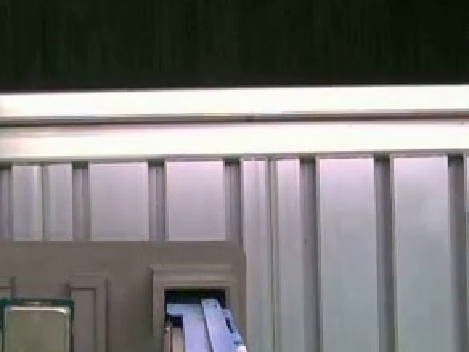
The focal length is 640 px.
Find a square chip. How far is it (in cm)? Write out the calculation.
Pixel: (34, 325)
Endpoints: (0, 337), (71, 337)
Apparent span = 71 - 0 = 71 px
True span ≈ 3.4 cm
Distance from the camera = focal length × true span / apparent span = 640 × 3.4 / 71 = 30.6 cm
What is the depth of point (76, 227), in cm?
33.1
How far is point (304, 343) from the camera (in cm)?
33.3
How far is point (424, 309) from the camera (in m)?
0.335
